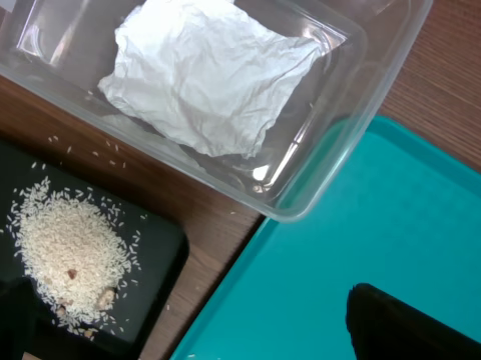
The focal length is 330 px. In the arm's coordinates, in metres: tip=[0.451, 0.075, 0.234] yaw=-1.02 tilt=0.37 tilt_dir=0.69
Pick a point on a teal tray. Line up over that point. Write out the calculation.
Teal tray: at (405, 230)
Spot straight below the gripper: (206, 193)
Offset right in the picture ≈ 0.198 m
Offset up in the picture ≈ -0.033 m
Picture right, in the arm's axes = (cos(yaw), sin(yaw)) = (cos(-1.02), sin(-1.02)) = (0.523, -0.852)
Picture up, in the arm's axes = (-sin(yaw), cos(yaw)) = (0.852, 0.523)
Move = offset right × picture right + offset up × picture up = 0.198 × (0.523, -0.852) + (-0.033) × (0.852, 0.523) = (0.075, -0.186) m
Target = tip + move = (0.451, 0.075) + (0.075, -0.186) = (0.526, -0.111) m
Distance to move = √(0.075² + (-0.186)²) = 0.201 m
Lined up before moving (within 0.02 m)? 0.201 ≥ 0.02, so no
